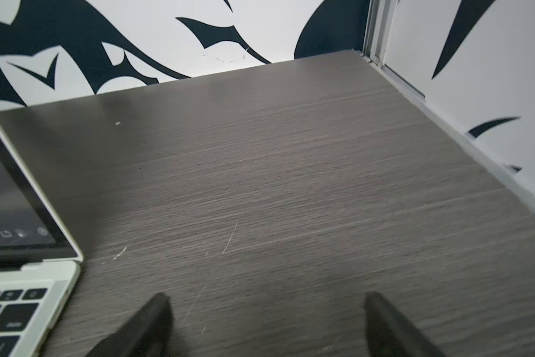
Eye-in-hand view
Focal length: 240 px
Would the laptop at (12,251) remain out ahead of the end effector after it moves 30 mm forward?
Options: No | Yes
Yes
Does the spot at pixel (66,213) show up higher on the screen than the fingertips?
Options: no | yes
yes
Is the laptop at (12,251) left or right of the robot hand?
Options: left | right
left
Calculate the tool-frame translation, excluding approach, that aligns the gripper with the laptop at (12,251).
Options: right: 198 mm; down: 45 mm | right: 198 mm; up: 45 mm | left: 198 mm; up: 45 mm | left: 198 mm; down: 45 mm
left: 198 mm; down: 45 mm
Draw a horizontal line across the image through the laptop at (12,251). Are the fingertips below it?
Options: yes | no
yes
